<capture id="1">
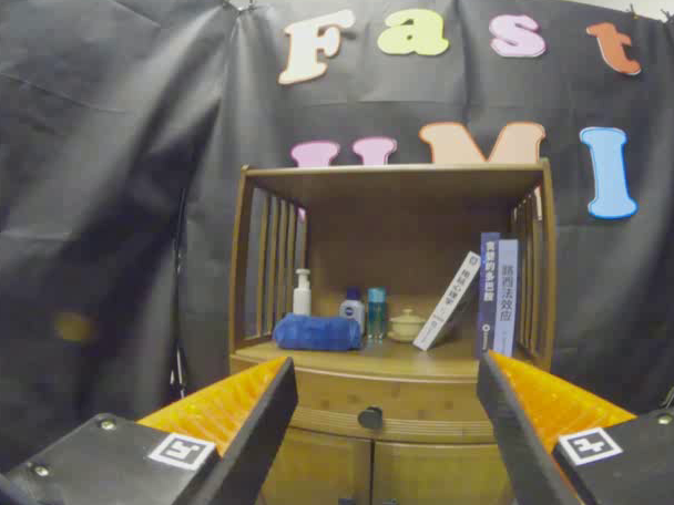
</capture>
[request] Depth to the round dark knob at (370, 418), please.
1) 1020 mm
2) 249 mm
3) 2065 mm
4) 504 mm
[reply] 4
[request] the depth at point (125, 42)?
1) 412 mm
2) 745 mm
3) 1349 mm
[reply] 2
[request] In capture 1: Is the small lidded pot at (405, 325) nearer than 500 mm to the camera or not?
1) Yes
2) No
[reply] 2
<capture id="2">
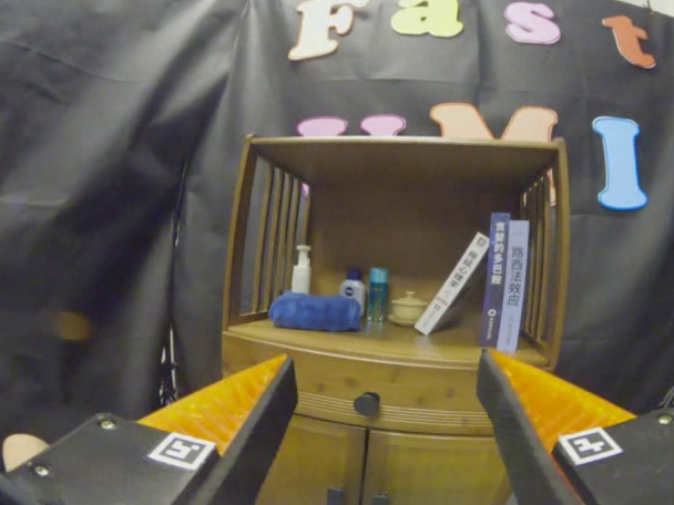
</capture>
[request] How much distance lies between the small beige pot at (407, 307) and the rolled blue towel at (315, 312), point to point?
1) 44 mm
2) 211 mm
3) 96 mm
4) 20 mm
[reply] 2
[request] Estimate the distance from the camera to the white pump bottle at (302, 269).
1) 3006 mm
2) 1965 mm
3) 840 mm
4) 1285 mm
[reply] 3
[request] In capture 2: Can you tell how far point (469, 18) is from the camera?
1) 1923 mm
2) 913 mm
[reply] 2
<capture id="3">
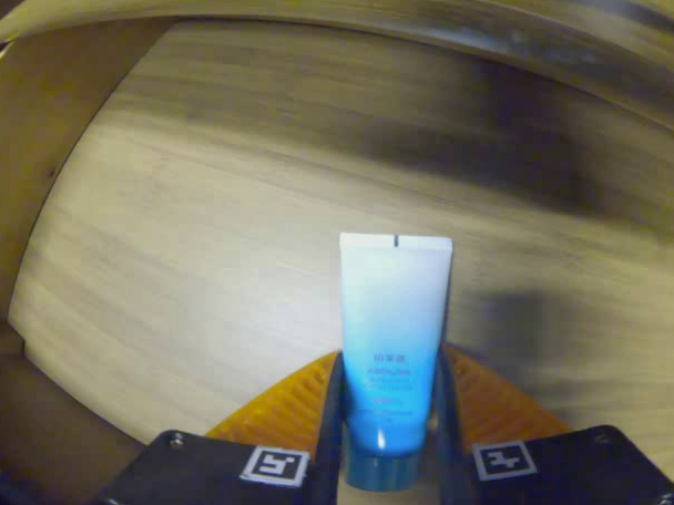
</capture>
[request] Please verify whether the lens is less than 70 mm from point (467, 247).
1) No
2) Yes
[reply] 1
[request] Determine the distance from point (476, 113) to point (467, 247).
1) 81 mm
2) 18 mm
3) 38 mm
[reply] 1
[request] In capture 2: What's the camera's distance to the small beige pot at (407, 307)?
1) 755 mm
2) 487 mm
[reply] 1
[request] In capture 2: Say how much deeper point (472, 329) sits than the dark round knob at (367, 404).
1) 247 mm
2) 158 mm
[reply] 1
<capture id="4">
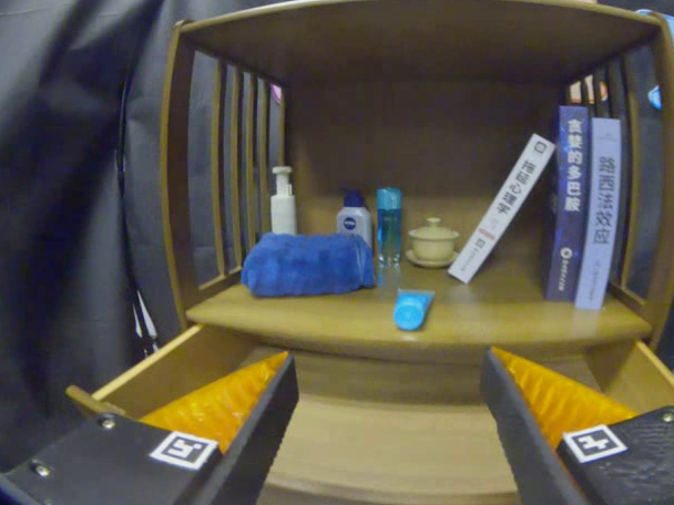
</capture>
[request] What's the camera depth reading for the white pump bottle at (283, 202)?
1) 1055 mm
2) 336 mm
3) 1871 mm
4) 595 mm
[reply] 4
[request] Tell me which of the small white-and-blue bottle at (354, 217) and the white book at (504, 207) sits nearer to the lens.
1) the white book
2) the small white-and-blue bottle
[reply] 1
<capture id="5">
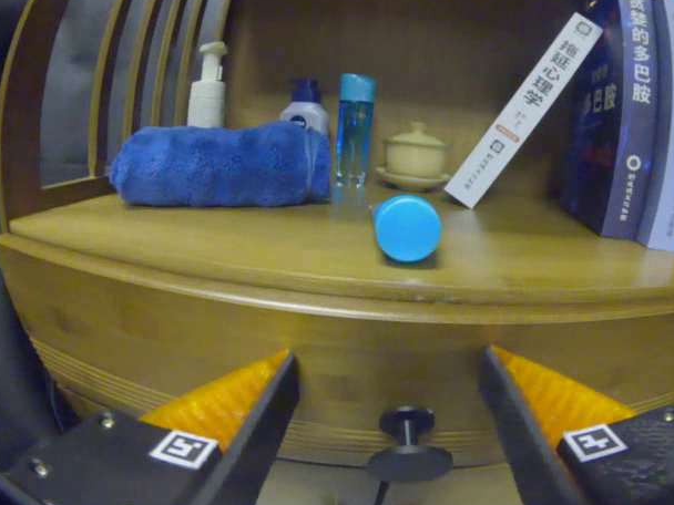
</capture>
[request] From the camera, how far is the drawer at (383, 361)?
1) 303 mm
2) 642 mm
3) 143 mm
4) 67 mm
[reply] 3
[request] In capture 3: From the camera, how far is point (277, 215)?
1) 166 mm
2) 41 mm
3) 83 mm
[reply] 1
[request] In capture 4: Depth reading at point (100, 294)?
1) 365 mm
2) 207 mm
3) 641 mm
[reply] 3
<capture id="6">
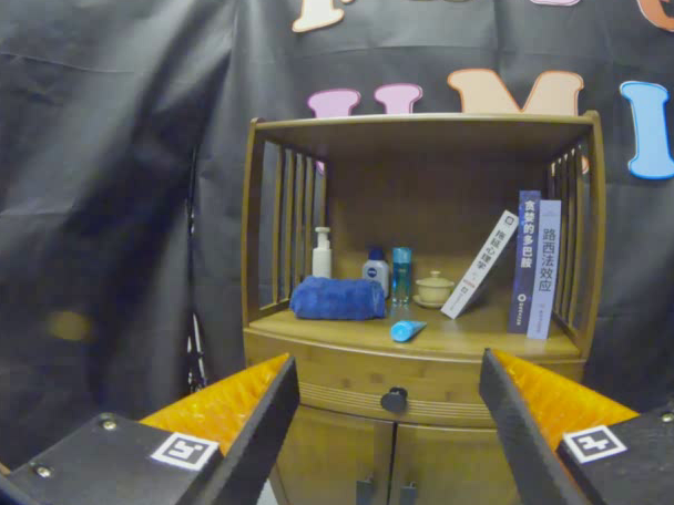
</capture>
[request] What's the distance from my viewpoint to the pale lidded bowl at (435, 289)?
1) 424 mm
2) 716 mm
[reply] 2
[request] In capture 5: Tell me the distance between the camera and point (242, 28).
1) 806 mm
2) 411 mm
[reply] 2
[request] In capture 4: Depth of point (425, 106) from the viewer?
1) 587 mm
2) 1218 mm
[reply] 1
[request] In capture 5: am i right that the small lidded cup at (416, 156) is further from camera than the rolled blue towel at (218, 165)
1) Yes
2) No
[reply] 1
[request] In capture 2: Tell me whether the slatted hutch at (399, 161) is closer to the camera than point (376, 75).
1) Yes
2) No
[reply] 1
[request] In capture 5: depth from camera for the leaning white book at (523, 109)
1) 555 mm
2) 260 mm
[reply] 2
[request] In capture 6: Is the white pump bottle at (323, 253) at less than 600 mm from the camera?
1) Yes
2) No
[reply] 2
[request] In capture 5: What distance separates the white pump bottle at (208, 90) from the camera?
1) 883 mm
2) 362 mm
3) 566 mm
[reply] 2
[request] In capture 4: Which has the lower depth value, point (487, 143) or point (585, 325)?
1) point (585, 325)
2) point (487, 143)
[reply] 1
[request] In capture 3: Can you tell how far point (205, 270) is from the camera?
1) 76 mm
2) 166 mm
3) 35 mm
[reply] 2
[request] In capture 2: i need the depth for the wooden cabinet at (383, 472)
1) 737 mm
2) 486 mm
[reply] 2
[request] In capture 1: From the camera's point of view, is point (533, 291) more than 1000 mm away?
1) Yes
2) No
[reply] 2
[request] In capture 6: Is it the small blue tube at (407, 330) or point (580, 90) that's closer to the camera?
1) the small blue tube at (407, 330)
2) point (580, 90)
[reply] 1
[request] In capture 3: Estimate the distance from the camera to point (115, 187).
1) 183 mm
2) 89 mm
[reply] 1
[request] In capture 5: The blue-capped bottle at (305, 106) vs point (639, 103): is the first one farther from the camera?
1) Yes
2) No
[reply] 1
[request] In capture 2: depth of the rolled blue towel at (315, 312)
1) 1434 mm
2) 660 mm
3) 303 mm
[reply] 2
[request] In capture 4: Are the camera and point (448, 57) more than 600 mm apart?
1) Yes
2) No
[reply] 2
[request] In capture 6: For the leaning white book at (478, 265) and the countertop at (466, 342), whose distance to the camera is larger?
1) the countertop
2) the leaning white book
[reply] 2
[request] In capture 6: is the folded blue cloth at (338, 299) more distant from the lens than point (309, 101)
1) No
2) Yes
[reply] 1
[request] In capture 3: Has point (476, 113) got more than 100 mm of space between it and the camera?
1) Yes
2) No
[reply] 1
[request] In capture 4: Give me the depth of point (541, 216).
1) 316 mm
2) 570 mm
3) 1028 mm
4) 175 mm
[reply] 2
